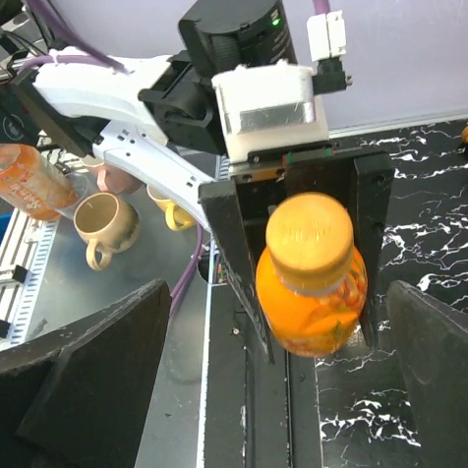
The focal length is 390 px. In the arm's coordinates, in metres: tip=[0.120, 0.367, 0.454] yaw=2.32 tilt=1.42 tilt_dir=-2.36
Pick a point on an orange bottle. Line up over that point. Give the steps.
Orange bottle: pixel (311, 275)
Going straight down, the gripper lands at: (300, 339)
Error right in the picture ~ 0.012 m
Error up in the picture ~ 0.012 m
Picture right, in the arm's axes = (cos(yaw), sin(yaw)) = (cos(2.32), sin(2.32)) = (-0.681, 0.732)
Picture up, in the arm's axes = (-sin(yaw), cos(yaw)) = (-0.732, -0.681)
Move = error right * picture right + error up * picture up = 0.012 * (-0.681, 0.732) + 0.012 * (-0.732, -0.681) = (-0.017, 0.001) m
New position = tip + move = (0.120, 0.367) + (-0.017, 0.001) = (0.103, 0.368) m
Distance to move = sqrt((-0.017)**2 + 0.001**2) = 0.017 m
Lined up before moving (within 0.02 m)? 0.017 < 0.02, so yes
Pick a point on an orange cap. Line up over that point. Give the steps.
Orange cap: pixel (309, 227)
Going straight down, the gripper lands at: (300, 339)
Error right in the picture ~ 0.013 m
Error up in the picture ~ 0.030 m
Picture right, in the arm's axes = (cos(yaw), sin(yaw)) = (cos(2.32), sin(2.32)) = (-0.681, 0.732)
Picture up, in the arm's axes = (-sin(yaw), cos(yaw)) = (-0.732, -0.681)
Move = error right * picture right + error up * picture up = 0.013 * (-0.681, 0.732) + 0.030 * (-0.732, -0.681) = (-0.031, -0.011) m
New position = tip + move = (0.120, 0.367) + (-0.031, -0.011) = (0.089, 0.356) m
Distance to move = sqrt((-0.031)**2 + (-0.011)**2) = 0.033 m
Lined up before moving (within 0.02 m)? 0.033 >= 0.02, so no
